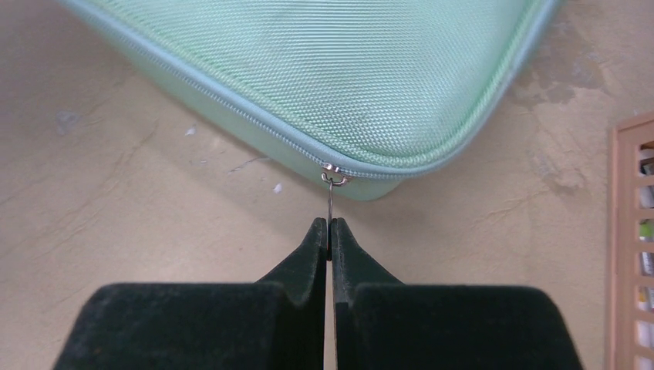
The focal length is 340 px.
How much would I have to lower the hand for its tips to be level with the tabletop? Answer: 73 millimeters
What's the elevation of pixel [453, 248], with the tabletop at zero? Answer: 0 millimeters
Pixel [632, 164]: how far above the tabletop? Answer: 17 millimeters
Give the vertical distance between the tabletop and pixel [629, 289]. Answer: 15 millimeters
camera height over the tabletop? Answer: 224 millimeters
